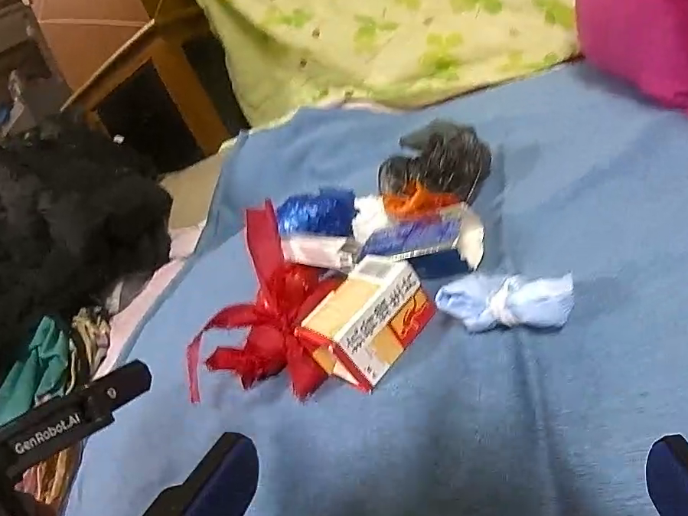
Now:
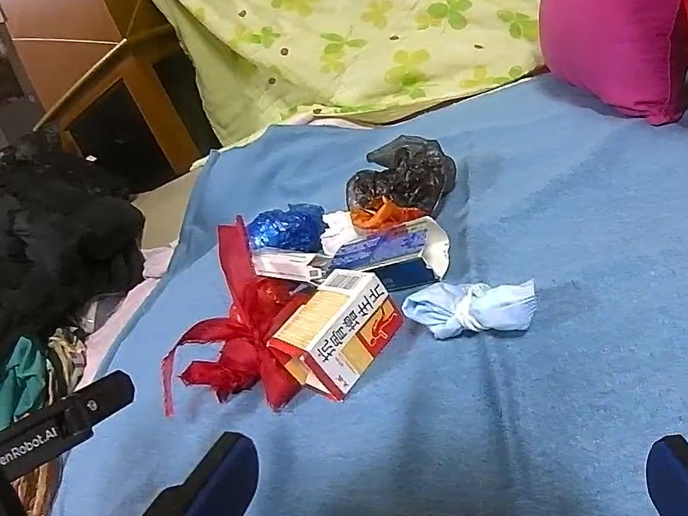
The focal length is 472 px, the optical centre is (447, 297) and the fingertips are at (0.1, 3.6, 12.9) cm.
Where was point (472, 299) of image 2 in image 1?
[509, 292]
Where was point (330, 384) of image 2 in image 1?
[359, 375]
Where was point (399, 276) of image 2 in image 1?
[433, 266]
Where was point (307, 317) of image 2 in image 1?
[336, 305]
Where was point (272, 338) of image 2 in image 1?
[300, 326]
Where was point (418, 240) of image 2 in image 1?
[453, 229]
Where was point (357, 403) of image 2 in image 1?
[386, 395]
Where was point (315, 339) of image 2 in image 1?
[344, 328]
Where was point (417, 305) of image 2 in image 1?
[451, 297]
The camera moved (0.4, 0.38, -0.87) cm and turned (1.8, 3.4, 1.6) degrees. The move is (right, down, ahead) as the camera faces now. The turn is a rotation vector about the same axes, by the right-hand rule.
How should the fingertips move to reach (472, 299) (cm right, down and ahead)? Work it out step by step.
Same point in image 1: (509, 292)
Lens distortion: small
Corrected for the turn = (509, 292) rotated by (-1.8, -3.4, -1.6) degrees = (481, 305)
Disparity in x = 481 - 472 = 9 px, too small to triangulate
Estimated depth ≈ 28.6 cm
Right of the camera = (x - centre x) × depth / focal length = (472 - 447) × 28.6 / 472 = 1.5 cm
Down from the camera = (y - centre y) × depth / focal length = (299 - 297) × 28.6 / 472 = 0.1 cm
From the fingertips = (right, down, depth) - fingertips = (1.5, 0.1, 28.6) - (0.1, 3.6, 12.9) = (1.4, -3.5, 15.7) cm
If I closed now, would that point be between the fingertips? no
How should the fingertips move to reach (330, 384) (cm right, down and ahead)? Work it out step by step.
Same point in image 1: (359, 375)
Lens distortion: too large to triangulate
Estimated depth ≈ 30.1 cm
Right of the camera ≈ -7.7 cm
Down from the camera ≈ 5.8 cm
From the fingertips = (right, down, depth) - fingertips = (-7.7, 5.8, 30.1) - (0.1, 3.6, 12.9) = (-7.8, 2.2, 17.2) cm
If I closed now, would that point be between the fingertips? no
